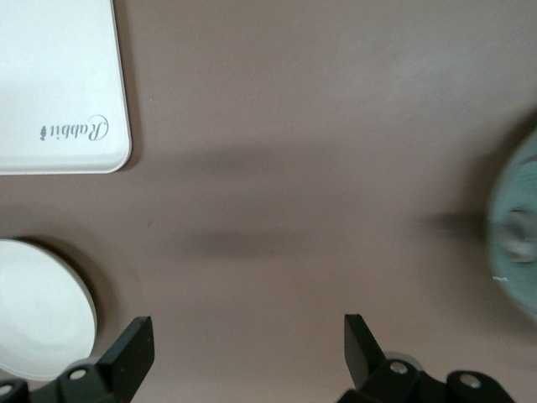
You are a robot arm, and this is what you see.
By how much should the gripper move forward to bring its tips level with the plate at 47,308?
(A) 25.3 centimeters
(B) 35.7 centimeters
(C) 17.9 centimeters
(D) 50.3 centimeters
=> A
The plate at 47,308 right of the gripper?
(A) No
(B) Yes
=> A
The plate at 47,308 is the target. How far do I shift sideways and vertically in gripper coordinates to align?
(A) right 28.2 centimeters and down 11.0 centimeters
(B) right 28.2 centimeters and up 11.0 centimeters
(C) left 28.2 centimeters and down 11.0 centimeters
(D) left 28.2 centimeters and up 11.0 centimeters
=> C
